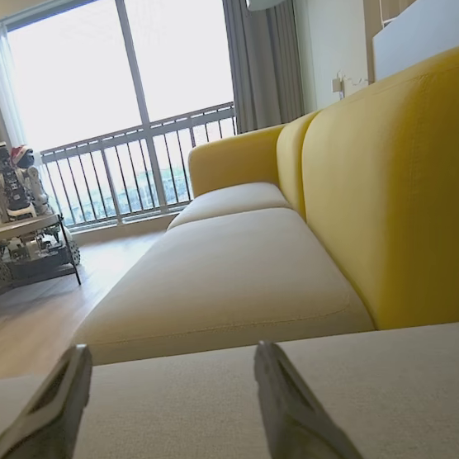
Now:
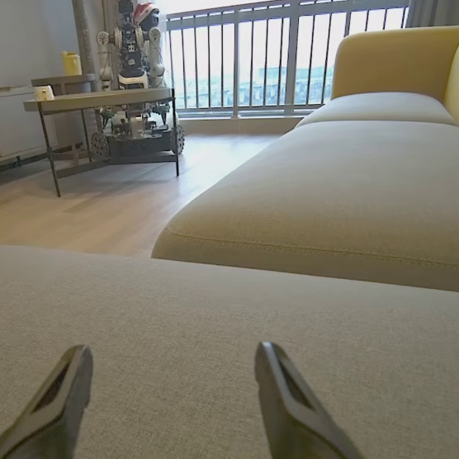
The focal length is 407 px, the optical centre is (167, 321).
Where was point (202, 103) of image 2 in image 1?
[89, 217]
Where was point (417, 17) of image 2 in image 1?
[243, 123]
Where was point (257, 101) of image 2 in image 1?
[135, 208]
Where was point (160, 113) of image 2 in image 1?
[52, 234]
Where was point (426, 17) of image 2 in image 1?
[250, 122]
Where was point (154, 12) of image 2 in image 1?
[29, 152]
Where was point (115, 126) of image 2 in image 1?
[12, 252]
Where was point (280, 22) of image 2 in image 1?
[138, 143]
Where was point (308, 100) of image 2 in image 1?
[178, 199]
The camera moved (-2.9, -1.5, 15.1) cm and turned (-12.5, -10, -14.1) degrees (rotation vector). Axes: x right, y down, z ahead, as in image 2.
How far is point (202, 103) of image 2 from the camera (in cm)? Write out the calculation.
In image 1: (89, 217)
Lens distortion: small
Corrected for the turn = (89, 217) rotated by (12.5, 10, 14.1) degrees = (198, 109)
Parallax in y = 109 - 103 = 6 px, too small to triangulate
Estimated depth ≈ 389.7 cm
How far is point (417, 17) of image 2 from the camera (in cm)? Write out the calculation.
In image 1: (243, 123)
Lens distortion: too large to triangulate
Estimated depth ≈ 275.9 cm
